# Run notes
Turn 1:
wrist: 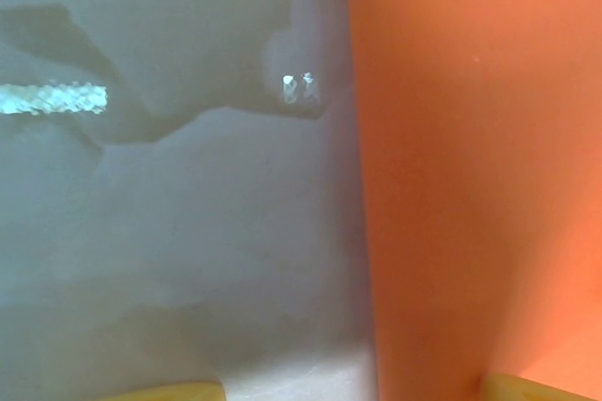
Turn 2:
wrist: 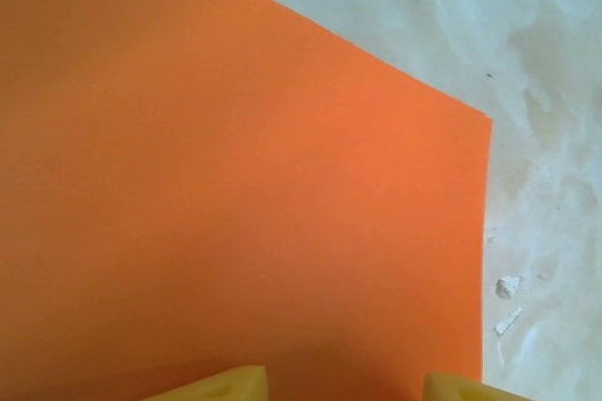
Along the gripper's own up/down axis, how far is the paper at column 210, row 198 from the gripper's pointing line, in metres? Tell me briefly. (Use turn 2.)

Should be 0.035 m up.

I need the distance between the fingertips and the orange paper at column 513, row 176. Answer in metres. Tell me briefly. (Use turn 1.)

Looks like 0.055 m.

